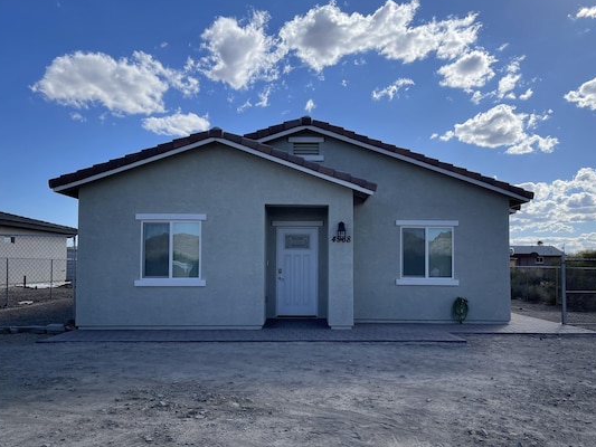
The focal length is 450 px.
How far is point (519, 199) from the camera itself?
38.6 feet

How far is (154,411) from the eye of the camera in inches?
201

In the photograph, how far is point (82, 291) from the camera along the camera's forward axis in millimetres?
10589

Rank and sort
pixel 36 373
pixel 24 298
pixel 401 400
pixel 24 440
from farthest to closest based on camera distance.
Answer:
pixel 24 298 → pixel 36 373 → pixel 401 400 → pixel 24 440

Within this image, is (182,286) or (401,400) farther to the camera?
(182,286)

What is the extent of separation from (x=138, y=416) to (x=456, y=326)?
8725 millimetres

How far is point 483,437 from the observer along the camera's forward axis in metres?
4.36

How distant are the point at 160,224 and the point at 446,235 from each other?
735 cm

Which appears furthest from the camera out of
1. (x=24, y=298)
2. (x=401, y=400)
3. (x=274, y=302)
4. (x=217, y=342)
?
(x=24, y=298)

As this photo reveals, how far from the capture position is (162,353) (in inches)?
327

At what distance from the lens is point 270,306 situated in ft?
39.8

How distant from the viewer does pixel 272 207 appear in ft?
38.0

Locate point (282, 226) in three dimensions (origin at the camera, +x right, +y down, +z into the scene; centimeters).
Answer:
(-42, 8, 1211)

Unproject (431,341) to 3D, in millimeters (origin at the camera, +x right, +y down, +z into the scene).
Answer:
(2799, 2479, 9348)

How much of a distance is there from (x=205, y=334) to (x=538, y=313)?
11772 millimetres

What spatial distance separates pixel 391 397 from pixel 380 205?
7.02 m

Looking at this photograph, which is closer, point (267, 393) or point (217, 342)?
point (267, 393)

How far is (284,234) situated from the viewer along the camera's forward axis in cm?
1219

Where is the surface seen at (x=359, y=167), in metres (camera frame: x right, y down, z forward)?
(1.70, -1.56, 12.44)

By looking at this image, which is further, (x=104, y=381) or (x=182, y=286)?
(x=182, y=286)

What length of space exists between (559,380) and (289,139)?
886 cm

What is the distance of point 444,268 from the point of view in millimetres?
11919

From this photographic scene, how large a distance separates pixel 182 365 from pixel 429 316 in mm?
6978
